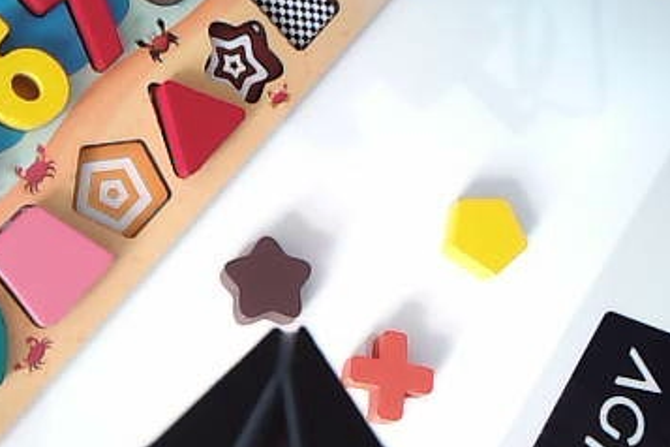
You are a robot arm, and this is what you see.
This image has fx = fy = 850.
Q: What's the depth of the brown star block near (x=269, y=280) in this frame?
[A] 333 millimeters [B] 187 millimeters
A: A
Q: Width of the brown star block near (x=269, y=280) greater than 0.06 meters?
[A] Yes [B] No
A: B
